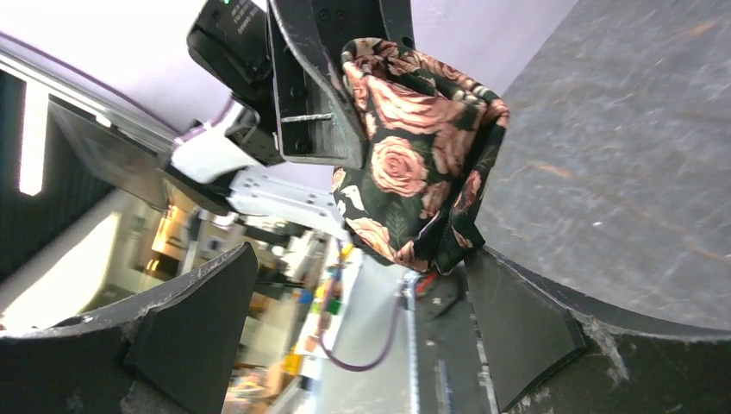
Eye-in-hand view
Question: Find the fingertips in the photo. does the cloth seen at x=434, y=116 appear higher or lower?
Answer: Higher

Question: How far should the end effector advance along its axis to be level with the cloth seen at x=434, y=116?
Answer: Around 2.0cm

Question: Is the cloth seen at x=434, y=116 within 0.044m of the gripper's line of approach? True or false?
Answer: False

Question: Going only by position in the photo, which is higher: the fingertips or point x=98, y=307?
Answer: The fingertips

